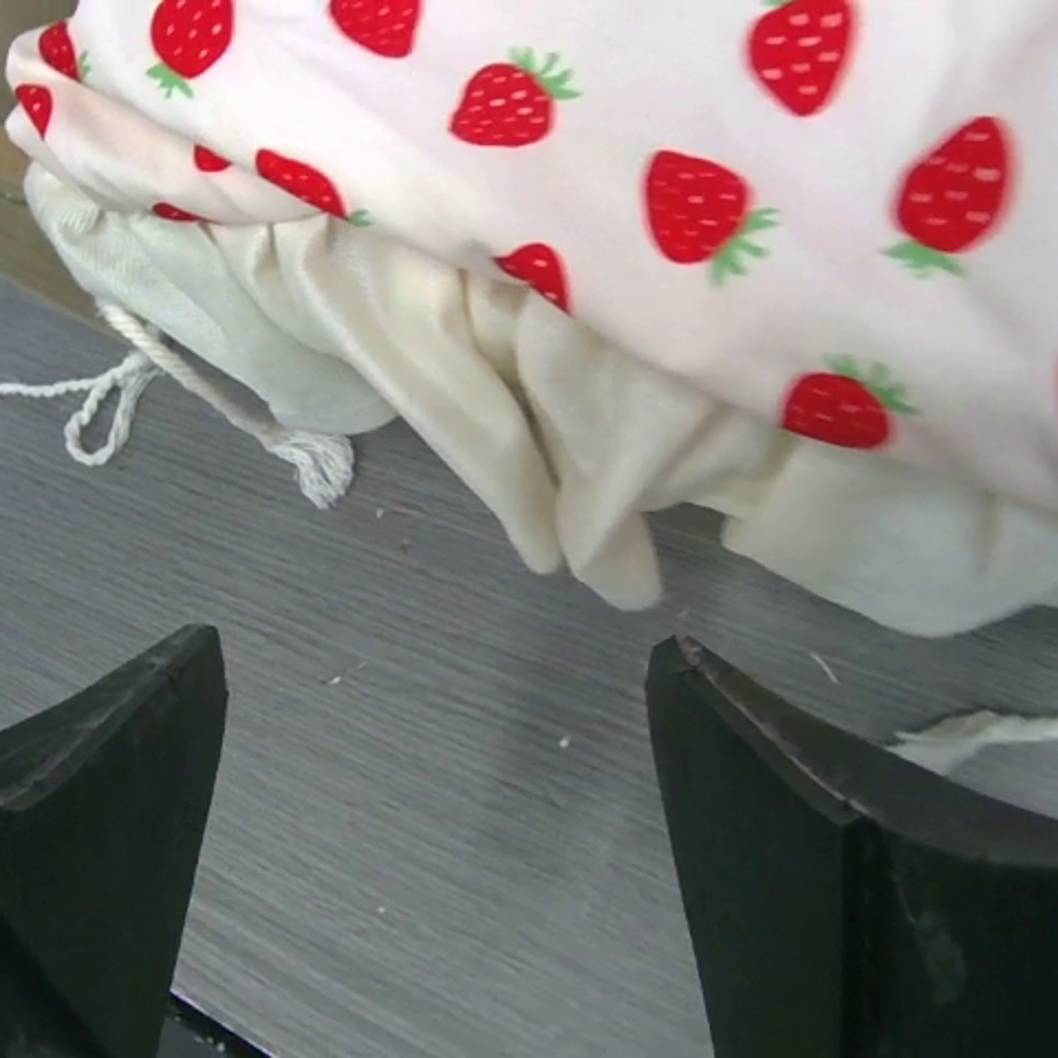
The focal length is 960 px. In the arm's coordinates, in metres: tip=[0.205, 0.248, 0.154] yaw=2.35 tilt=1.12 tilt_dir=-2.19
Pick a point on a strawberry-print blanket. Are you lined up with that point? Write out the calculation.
Strawberry-print blanket: at (992, 232)
Where the gripper would land if it went straight down: (610, 698)
Offset right in the picture ≈ 0.083 m
Offset up in the picture ≈ 0.051 m
Picture right, in the arm's axes = (cos(yaw), sin(yaw)) = (cos(2.35), sin(2.35)) = (-0.703, 0.711)
Picture up, in the arm's axes = (-sin(yaw), cos(yaw)) = (-0.711, -0.703)
Move = offset right × picture right + offset up × picture up = 0.083 × (-0.703, 0.711) + 0.051 × (-0.711, -0.703) = (-0.095, 0.023) m
Goal = tip + move = (0.205, 0.248) + (-0.095, 0.023) = (0.110, 0.271) m
Length of the move = √((-0.095)² + 0.023²) = 0.098 m
Lined up (within 0.02 m)? 0.098 ≥ 0.02, so no
